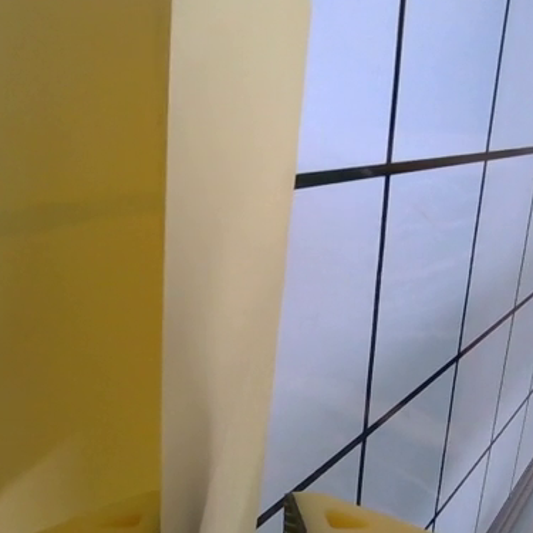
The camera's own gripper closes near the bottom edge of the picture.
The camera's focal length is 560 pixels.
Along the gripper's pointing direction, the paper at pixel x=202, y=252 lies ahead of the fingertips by 24 millimetres.
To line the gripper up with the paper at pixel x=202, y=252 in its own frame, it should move 6 millimetres to the left and 38 millimetres up.
